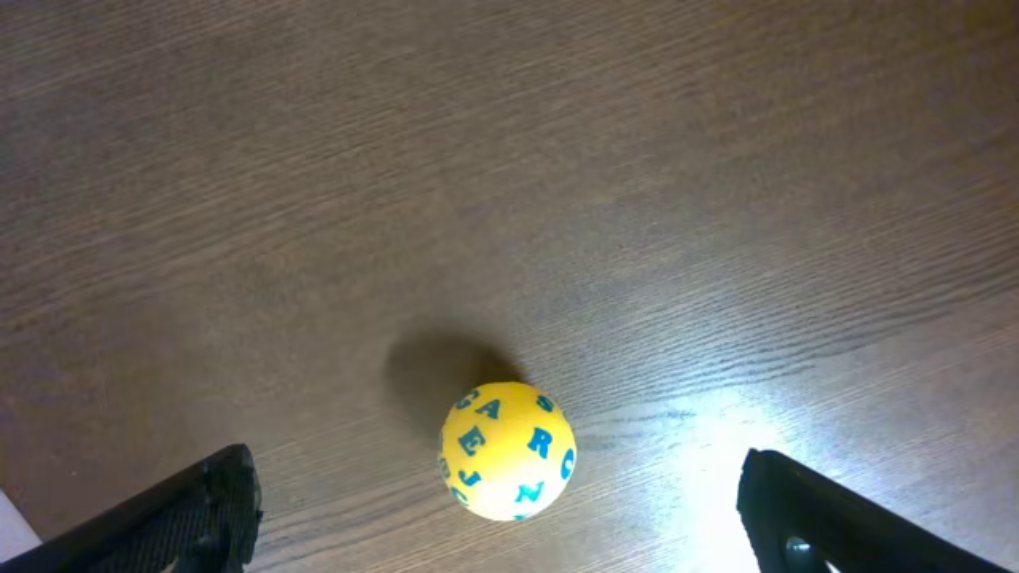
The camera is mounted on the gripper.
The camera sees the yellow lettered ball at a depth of 9.0 inches.
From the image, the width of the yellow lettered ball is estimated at 2.5 inches.
